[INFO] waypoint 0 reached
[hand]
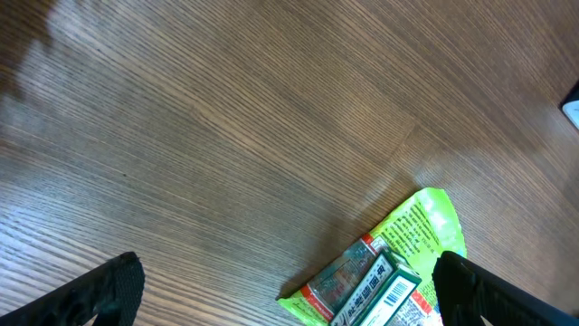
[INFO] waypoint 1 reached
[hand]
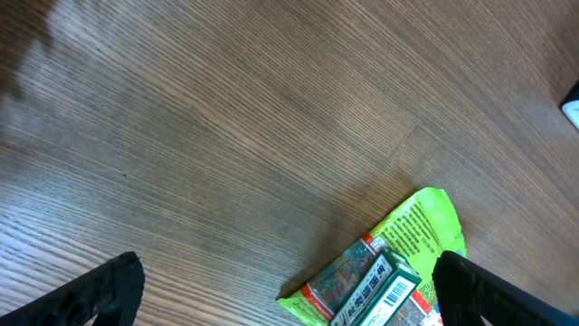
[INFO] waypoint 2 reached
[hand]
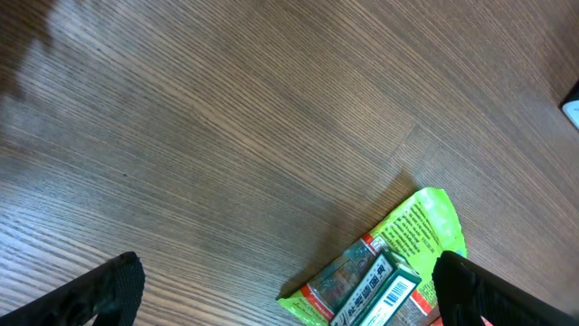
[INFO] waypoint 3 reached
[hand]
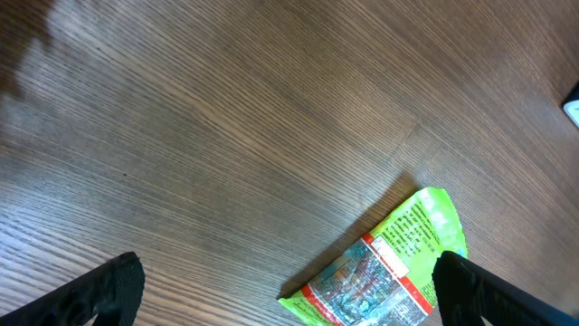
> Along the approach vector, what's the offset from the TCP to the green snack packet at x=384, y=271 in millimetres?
130 mm in the pointing direction.
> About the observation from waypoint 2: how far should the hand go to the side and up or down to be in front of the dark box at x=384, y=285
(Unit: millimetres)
Move 76 mm right and 117 mm down.
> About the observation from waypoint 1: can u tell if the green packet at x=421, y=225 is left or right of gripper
From what I can see, right.
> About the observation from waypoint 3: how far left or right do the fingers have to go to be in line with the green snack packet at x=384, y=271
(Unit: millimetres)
My estimate is 88 mm right.
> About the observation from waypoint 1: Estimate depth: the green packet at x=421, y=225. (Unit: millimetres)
The camera is 270 mm from the green packet at x=421, y=225.
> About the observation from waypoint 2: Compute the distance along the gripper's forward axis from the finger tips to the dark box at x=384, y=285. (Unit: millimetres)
96 mm in the pointing direction.
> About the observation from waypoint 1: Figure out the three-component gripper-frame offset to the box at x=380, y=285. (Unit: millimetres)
Go 73 mm right, 120 mm down and 99 mm forward.
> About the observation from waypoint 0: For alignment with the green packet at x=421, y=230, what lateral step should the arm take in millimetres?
121 mm right, more or less.
